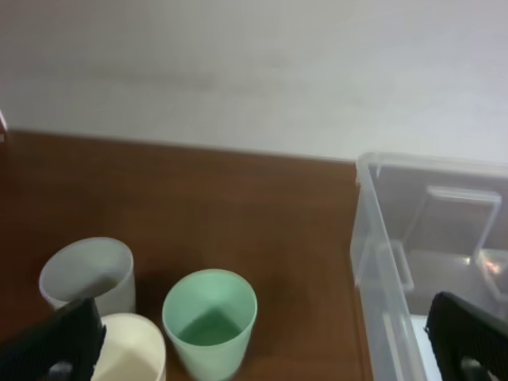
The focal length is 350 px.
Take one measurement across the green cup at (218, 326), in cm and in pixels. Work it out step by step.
Physical span: about 7.6 cm
Edge pixels: (163, 309), (249, 336)
Span in the image = sqrt((249 - 163)^2 + (336 - 309)^2) = 90 px
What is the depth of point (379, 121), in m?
0.60
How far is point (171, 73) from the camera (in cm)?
57.9
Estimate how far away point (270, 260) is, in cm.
44.0
